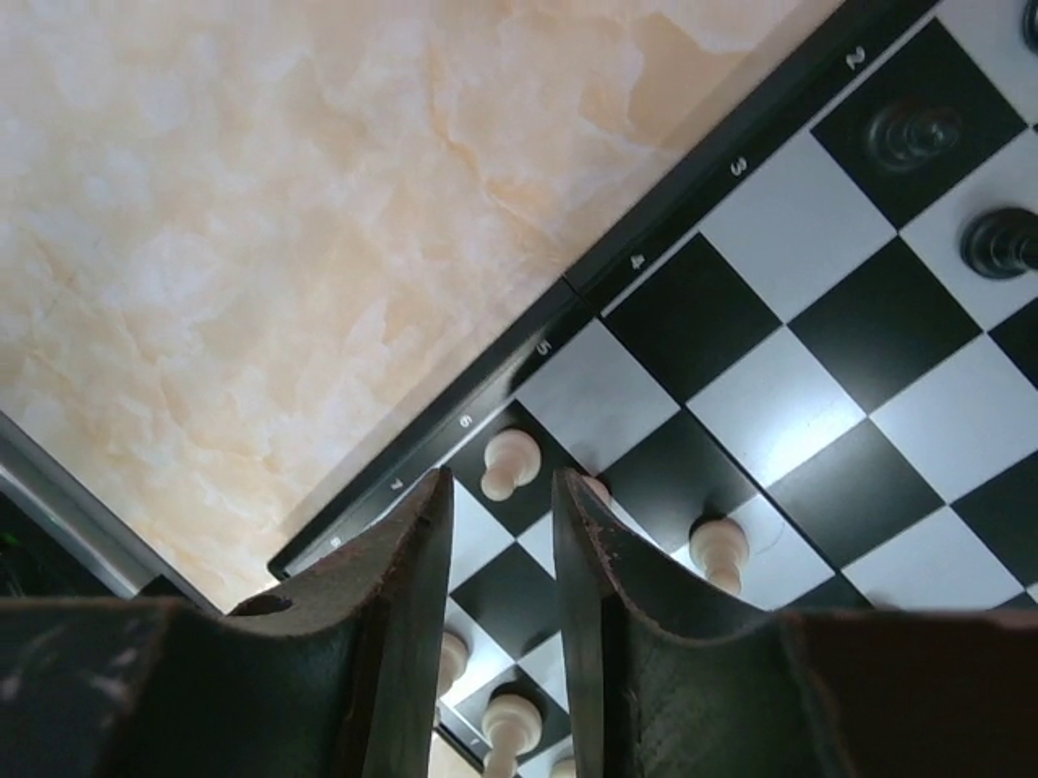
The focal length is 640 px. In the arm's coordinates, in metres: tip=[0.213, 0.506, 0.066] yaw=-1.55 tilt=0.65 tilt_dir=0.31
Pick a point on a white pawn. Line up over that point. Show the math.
White pawn: at (513, 453)
Spot straight below the gripper: (527, 439)
Gap right in the image: about -0.004 m
Gap up in the image: about -0.005 m
Image right, in the arm's axes = (cos(yaw), sin(yaw)) = (cos(-1.55), sin(-1.55)) = (0.021, -1.000)
Image up, in the arm's axes = (-sin(yaw), cos(yaw)) = (1.000, 0.021)
Move = gap right * image right + gap up * image up = -0.004 * (0.021, -1.000) + (-0.005) * (1.000, 0.021) = (-0.005, 0.004) m
Target = tip + move = (0.213, 0.506) + (-0.005, 0.004) = (0.208, 0.510) m
Distance to move = sqrt((-0.005)^2 + 0.004^2) = 0.006 m
Lined up before the move (within 0.02 m)? 0.006 < 0.02, so yes
